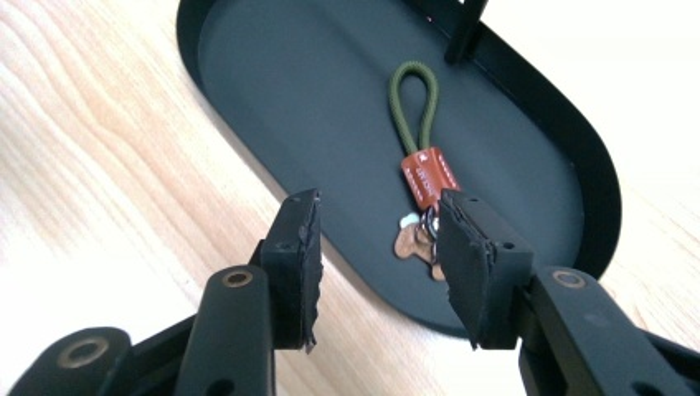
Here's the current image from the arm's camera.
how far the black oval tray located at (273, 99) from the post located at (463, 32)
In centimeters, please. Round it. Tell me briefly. 13cm
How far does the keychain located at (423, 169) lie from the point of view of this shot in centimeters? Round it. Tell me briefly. I'd estimate 22cm.
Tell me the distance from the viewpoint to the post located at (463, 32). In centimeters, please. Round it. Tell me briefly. It's roughly 22cm from the lens.
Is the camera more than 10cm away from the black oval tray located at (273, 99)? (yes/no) yes
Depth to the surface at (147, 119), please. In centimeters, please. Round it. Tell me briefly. Approximately 23cm.
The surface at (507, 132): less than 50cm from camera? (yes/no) yes
